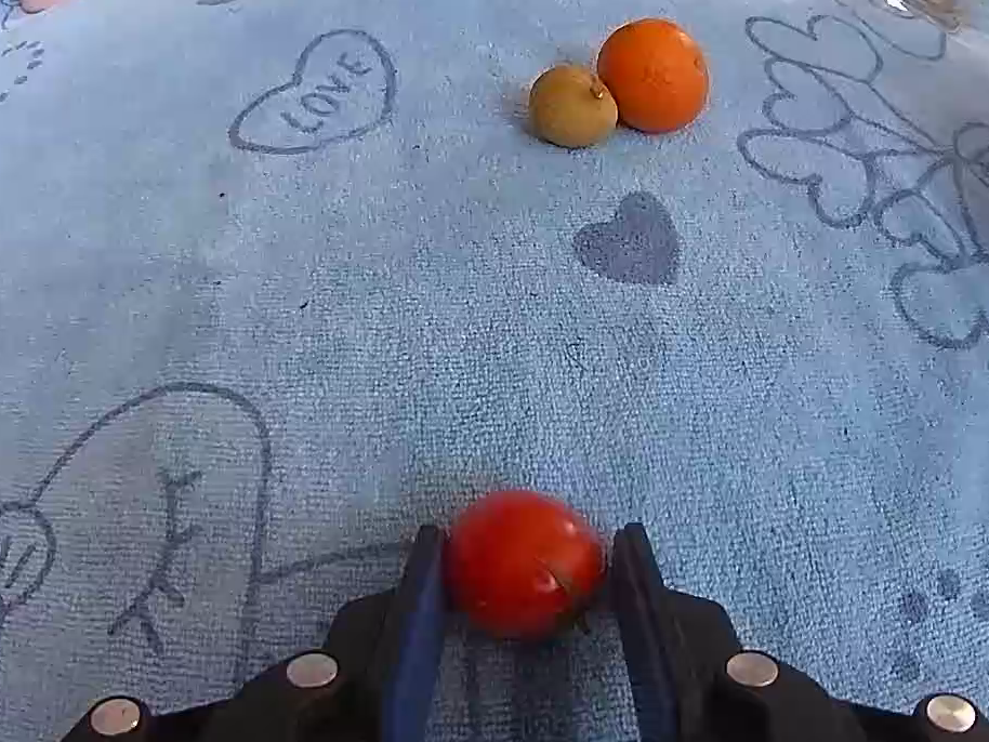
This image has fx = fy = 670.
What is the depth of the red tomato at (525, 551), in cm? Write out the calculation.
Actual size: about 2.6 cm
Endpoints: (525, 490), (525, 639)
Size in the image = 639 - 490 = 149 px
Distance = focal length * actual size / size in the image = 670 * 2.6 / 149 = 11.7 cm
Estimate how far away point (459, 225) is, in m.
0.181
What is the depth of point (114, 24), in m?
0.256
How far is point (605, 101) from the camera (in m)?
0.193
